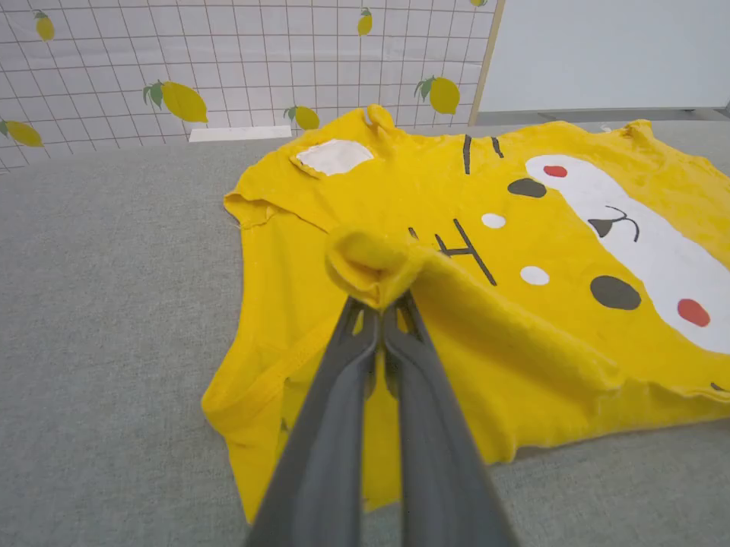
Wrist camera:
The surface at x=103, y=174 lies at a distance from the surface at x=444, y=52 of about 761 mm.
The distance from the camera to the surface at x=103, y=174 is 328 mm.
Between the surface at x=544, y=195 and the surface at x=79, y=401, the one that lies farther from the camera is the surface at x=544, y=195.
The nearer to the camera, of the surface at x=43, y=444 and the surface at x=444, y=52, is the surface at x=43, y=444.
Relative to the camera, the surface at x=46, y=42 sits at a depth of 646 mm.
